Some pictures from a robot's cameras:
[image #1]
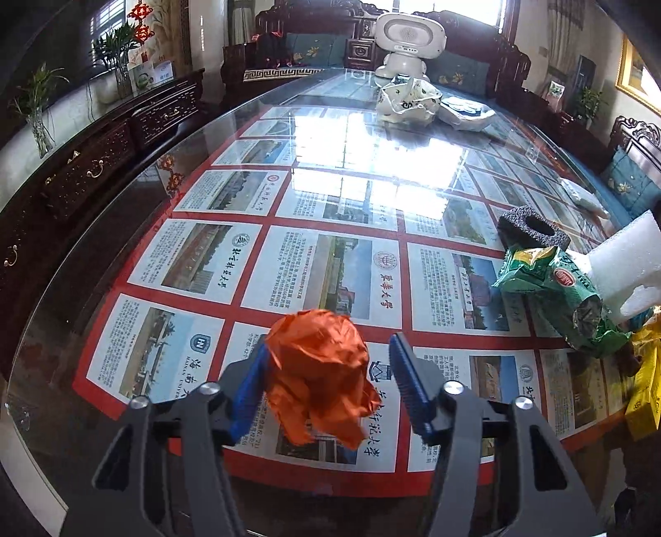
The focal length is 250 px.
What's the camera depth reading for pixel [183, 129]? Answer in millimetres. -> 1085
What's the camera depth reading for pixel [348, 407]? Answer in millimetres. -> 83
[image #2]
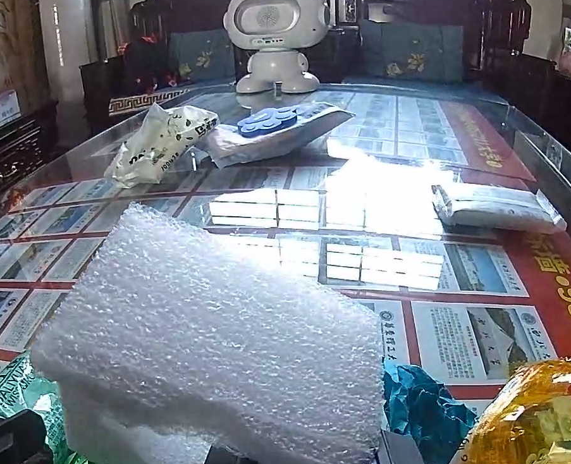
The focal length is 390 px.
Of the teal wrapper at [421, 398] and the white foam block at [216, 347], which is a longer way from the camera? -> teal wrapper
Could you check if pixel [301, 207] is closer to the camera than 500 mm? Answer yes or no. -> Yes
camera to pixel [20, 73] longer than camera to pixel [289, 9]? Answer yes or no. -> Yes
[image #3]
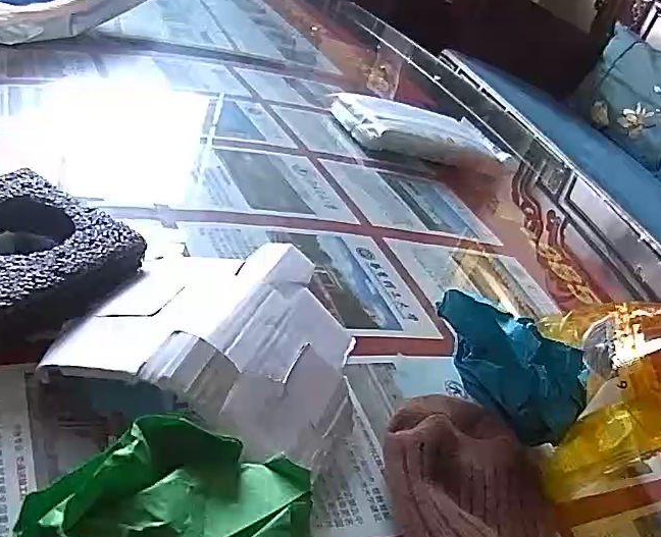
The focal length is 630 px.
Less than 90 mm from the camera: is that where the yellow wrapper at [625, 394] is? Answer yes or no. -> No
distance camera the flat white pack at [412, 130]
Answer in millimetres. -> 430
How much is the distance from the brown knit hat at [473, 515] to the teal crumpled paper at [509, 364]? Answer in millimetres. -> 59
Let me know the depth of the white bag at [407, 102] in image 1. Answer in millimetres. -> 329
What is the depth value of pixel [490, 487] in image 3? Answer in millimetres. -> 182
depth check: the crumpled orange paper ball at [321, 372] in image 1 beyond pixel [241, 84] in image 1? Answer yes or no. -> No
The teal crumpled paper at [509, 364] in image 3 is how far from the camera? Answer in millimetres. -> 209
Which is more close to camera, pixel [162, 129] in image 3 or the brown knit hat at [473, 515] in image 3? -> brown knit hat at [473, 515] in image 3
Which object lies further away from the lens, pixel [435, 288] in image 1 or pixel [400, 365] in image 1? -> pixel [435, 288] in image 1
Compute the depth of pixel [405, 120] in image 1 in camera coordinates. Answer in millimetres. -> 331
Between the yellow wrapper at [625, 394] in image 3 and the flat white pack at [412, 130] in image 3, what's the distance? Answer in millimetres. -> 278
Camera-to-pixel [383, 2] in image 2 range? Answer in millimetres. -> 1749
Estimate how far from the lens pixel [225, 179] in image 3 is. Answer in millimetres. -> 310
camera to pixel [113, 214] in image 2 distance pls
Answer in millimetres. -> 406
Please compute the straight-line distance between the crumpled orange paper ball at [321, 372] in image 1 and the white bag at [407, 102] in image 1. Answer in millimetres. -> 419
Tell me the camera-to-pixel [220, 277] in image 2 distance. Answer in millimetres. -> 95
